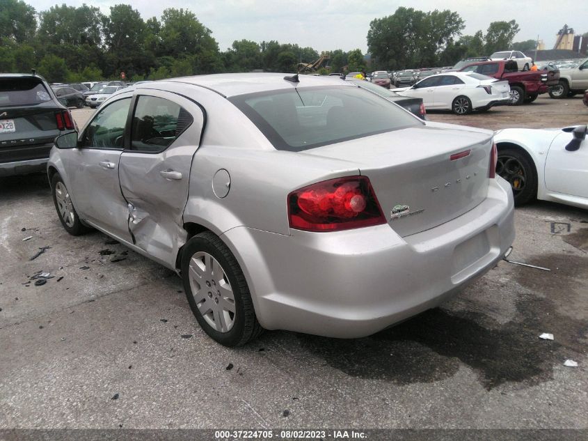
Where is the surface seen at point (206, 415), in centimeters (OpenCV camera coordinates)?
(-44, 97, 231)

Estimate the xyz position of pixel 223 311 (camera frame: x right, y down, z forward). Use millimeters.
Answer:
(-419, 539, 2773)

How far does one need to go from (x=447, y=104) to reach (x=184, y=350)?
16.0 metres

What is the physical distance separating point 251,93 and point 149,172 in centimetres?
89

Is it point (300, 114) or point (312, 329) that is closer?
point (312, 329)

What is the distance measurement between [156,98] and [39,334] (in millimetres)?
1822

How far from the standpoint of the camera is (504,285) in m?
3.57

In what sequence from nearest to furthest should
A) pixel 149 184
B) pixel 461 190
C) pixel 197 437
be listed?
pixel 197 437
pixel 461 190
pixel 149 184

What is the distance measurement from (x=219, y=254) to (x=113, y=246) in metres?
2.54

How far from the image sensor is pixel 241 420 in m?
2.27

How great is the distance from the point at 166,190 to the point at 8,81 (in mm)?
5095

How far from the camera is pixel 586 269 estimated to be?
12.5 ft

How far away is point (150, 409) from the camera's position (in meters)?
2.37

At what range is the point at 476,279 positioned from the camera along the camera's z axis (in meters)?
2.66

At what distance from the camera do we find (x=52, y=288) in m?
3.88

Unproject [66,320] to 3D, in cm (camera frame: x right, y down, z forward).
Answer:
(-163, 72, 333)

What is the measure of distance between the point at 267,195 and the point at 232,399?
1077mm

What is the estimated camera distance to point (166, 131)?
126 inches

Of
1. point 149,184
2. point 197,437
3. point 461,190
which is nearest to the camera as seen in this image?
point 197,437

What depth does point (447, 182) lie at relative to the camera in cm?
257

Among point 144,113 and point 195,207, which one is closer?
point 195,207

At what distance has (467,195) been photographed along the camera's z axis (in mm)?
2754

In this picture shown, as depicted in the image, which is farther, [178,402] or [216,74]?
[216,74]
